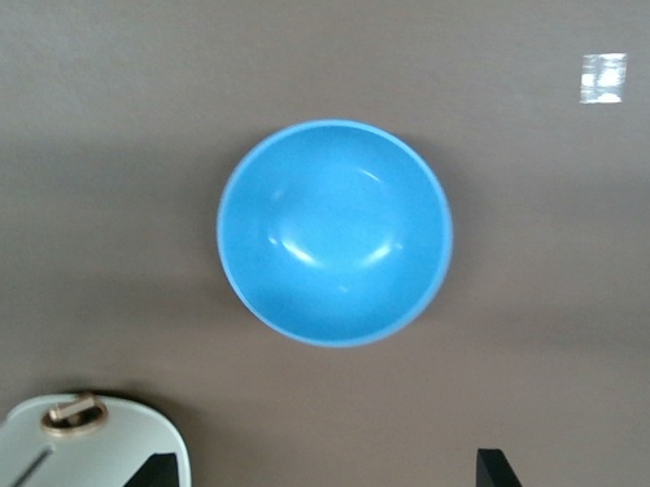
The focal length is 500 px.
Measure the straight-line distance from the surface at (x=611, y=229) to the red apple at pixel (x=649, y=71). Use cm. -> No red apple in view.
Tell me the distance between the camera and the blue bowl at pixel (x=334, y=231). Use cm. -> 33.4 cm.
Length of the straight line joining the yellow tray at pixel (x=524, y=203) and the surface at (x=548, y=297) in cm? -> No yellow tray visible.
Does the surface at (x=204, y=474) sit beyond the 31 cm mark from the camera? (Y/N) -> Y.
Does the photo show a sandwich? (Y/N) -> N.
